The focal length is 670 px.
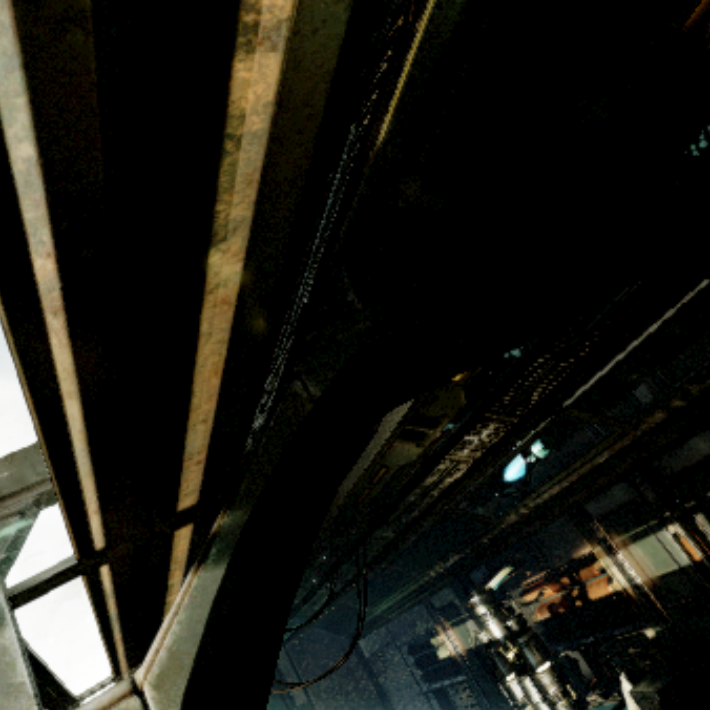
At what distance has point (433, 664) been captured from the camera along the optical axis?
61.8ft

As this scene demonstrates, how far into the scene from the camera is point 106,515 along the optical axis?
2130mm

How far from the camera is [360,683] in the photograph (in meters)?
19.6

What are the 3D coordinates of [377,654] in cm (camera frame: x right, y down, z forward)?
(47, 786, 2003)

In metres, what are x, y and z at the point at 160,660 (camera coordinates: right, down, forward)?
(-0.62, 0.92, 2.25)

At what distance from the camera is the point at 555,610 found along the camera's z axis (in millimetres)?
13017

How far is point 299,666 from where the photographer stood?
763 inches

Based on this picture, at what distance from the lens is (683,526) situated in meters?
9.39

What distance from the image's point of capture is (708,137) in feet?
12.4

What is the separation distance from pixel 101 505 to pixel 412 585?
13192mm

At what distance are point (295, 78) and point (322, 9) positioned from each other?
115 mm

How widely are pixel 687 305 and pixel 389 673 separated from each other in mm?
16589

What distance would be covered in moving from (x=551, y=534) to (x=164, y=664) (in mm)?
10704

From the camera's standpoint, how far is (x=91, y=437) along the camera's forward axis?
5.23 ft

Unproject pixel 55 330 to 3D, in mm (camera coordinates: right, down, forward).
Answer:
(-521, -47, 1140)

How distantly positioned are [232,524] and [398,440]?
5055 millimetres

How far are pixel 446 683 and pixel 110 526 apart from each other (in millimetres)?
17917

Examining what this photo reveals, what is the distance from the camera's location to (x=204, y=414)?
1874 millimetres
